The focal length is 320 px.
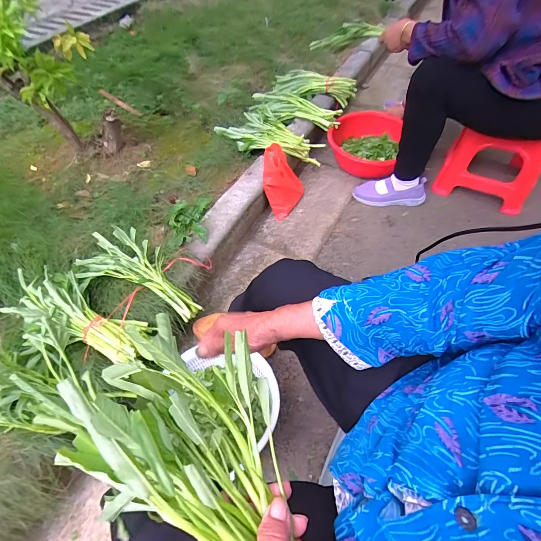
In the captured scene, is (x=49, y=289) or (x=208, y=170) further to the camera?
(x=208, y=170)

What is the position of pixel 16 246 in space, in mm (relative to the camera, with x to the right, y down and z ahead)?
(-763, -72, 961)

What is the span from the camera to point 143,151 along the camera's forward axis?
1.401 metres

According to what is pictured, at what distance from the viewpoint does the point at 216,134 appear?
1.395 m

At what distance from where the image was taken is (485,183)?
1164 millimetres

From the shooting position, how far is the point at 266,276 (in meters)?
0.553

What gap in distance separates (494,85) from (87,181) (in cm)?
137.2

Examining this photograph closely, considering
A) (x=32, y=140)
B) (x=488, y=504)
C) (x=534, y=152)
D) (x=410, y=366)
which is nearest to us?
(x=488, y=504)

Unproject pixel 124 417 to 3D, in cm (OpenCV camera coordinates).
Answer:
(-10.6, 10.7, 23.2)

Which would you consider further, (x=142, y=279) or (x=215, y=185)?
(x=215, y=185)

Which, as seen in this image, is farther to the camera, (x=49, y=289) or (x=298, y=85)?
(x=298, y=85)

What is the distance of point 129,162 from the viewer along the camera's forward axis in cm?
134.1

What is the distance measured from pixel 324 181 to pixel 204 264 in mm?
677

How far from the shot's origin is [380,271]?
41.51 inches

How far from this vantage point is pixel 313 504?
1.351ft

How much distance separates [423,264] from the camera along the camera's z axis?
339mm

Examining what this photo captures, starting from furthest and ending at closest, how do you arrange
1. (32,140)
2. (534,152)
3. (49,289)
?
1. (32,140)
2. (534,152)
3. (49,289)

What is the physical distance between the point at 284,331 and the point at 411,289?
0.160 metres

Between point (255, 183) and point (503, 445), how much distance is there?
107.4 cm

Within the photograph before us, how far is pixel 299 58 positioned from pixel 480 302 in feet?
7.599

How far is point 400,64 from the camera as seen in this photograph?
2.068 meters

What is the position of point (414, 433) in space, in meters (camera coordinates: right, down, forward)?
(0.114, 0.128, 0.252)

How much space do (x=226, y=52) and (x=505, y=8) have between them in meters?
1.981
